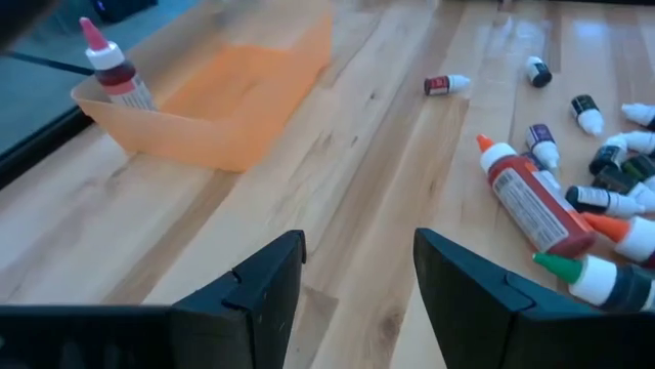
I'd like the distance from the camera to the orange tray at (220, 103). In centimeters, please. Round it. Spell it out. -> forty centimetres
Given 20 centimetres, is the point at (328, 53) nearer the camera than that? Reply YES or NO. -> NO
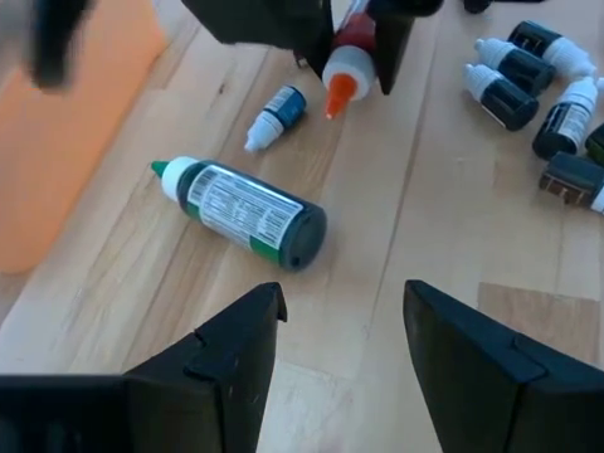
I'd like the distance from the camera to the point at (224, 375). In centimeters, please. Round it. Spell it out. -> six centimetres
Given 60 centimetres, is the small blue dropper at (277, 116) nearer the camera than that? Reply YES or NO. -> YES
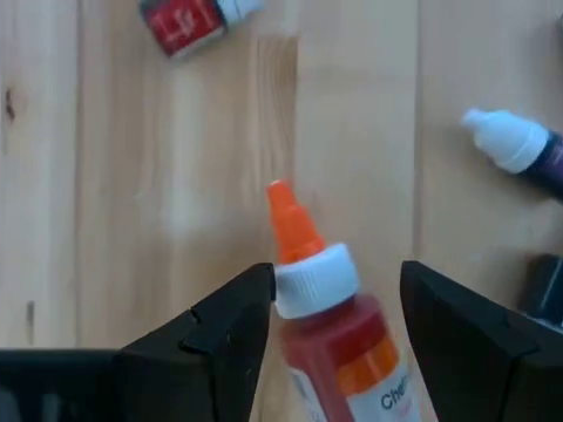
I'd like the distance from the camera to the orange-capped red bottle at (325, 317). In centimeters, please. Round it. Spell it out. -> eleven centimetres
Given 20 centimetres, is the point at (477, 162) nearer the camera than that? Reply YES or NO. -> YES
